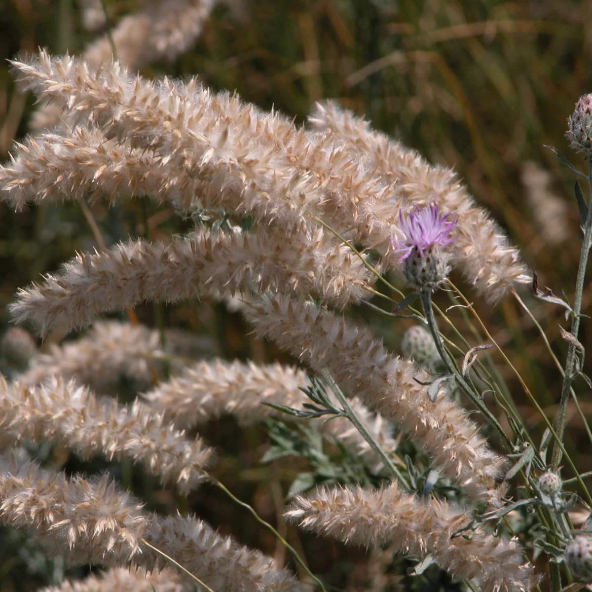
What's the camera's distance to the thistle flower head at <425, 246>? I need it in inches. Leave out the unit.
12.6

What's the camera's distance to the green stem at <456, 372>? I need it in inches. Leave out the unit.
13.2

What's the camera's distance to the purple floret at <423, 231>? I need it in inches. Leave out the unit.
12.8

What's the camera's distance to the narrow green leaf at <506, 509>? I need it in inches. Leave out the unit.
12.8

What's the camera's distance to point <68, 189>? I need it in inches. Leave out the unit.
13.6

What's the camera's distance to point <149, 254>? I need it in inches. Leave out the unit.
13.6

